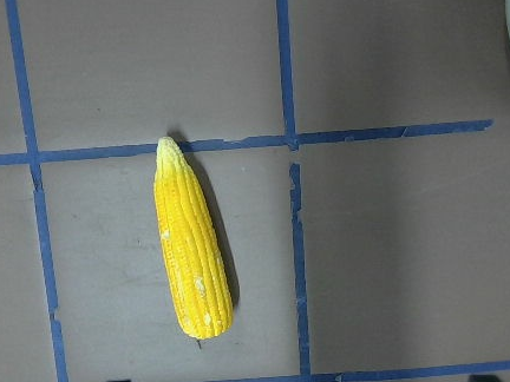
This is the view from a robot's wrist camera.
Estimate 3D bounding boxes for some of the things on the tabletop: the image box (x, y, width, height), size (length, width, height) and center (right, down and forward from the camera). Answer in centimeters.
yellow corn cob: [153, 137, 80, 203]; [18.7, 5.1, 2.7]; [-6.0, 4.5, 50.5] cm

